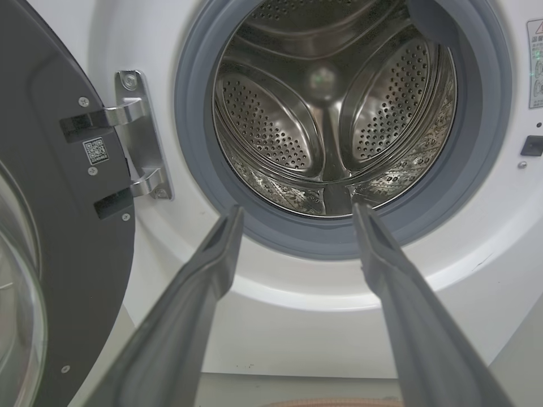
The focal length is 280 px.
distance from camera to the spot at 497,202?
11.7 in.
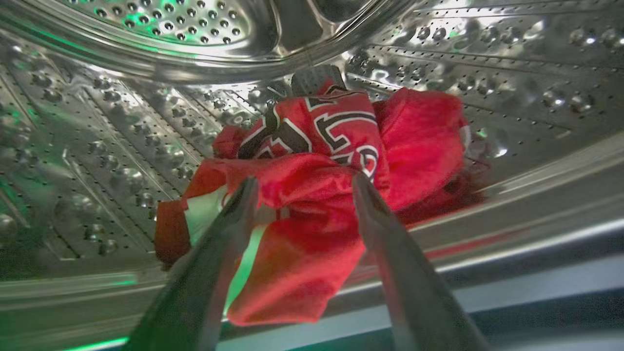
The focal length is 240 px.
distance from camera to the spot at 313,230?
5.3 in.
